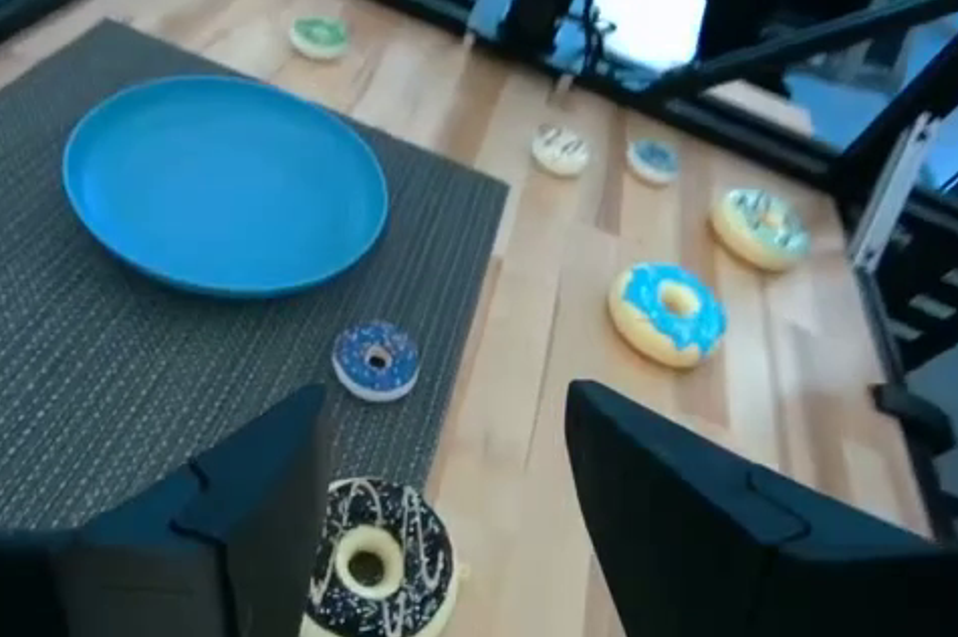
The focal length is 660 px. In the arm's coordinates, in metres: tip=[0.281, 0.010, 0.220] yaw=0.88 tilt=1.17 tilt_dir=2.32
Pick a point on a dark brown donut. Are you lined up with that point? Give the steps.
Dark brown donut: at (374, 565)
Spot straight below the gripper: below the picture
Offset right in the picture ≈ 0.039 m
Offset up in the picture ≈ 0.062 m
Picture right, in the arm's axes = (cos(yaw), sin(yaw)) = (cos(0.88), sin(0.88)) = (0.637, 0.771)
Picture up, in the arm's axes = (-sin(yaw), cos(yaw)) = (-0.771, 0.637)
Move = offset right · picture right + offset up · picture up = 0.039 · (0.637, 0.771) + 0.062 · (-0.771, 0.637) = (-0.023, 0.070) m
Target = tip + move = (0.281, 0.010) + (-0.023, 0.070) = (0.258, 0.080) m
Length of the move = √((-0.023)² + 0.070²) = 0.074 m
Lined up (within 0.02 m)? 0.074 ≥ 0.02, so no
